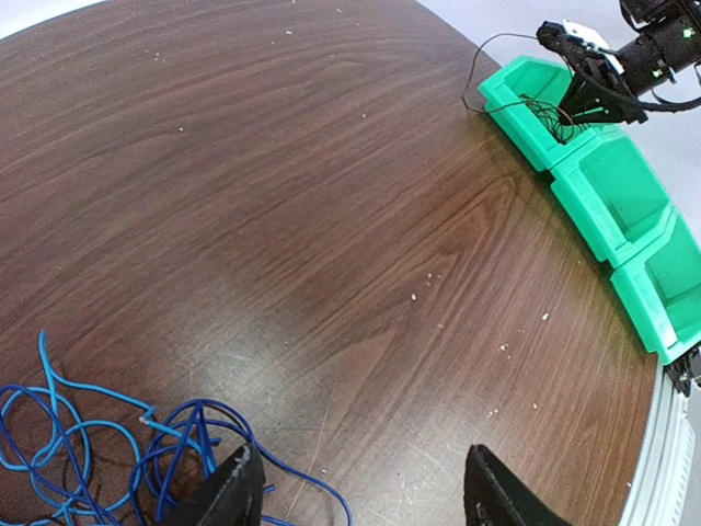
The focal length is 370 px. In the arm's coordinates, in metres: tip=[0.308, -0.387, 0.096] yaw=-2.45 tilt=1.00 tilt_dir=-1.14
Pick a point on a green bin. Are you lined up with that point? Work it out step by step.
Green bin: at (661, 312)
Going straight down, the gripper lands at: (300, 464)
Gap right in the image ≈ 0.338 m
Gap up in the image ≈ 0.110 m
Image right, in the arm's axes = (cos(yaw), sin(yaw)) = (cos(-2.45), sin(-2.45)) = (-0.770, -0.638)
Image up, in the arm's axes = (-sin(yaw), cos(yaw)) = (0.638, -0.770)
Move = gap right × image right + gap up × image up = 0.338 × (-0.770, -0.638) + 0.110 × (0.638, -0.770) = (-0.190, -0.300) m
Goal = tip + move = (0.308, -0.387) + (-0.190, -0.300) = (0.118, -0.687) m
Distance to move = √((-0.190)² + (-0.300)²) = 0.355 m
Lined up (within 0.02 m)? 0.355 ≥ 0.02, so no
